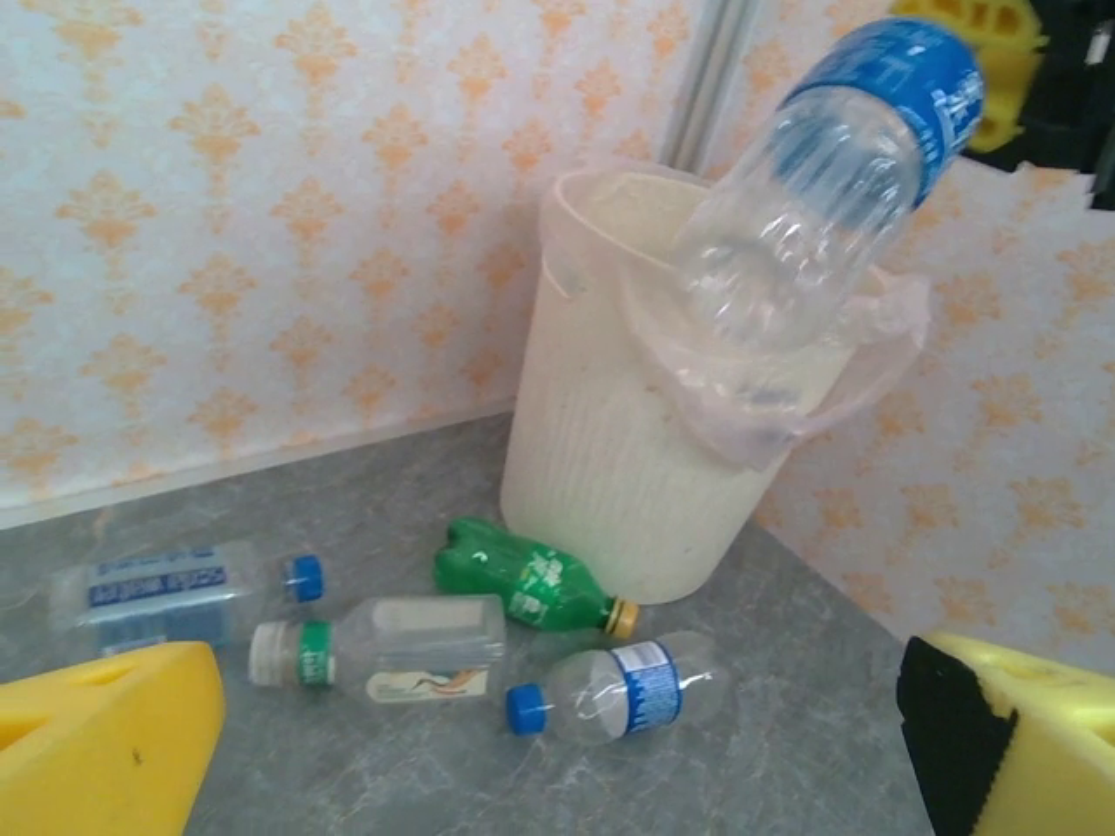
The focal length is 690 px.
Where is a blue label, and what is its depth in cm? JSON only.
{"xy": [908, 61], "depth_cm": 23.4}
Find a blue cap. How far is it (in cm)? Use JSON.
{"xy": [525, 697], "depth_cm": 44.4}
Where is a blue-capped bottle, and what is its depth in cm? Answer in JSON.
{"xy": [206, 593], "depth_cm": 43.4}
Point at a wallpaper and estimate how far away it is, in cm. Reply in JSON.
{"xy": [953, 509], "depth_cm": 64.0}
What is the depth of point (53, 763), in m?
0.066
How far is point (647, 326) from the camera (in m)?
0.434
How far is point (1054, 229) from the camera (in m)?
0.541
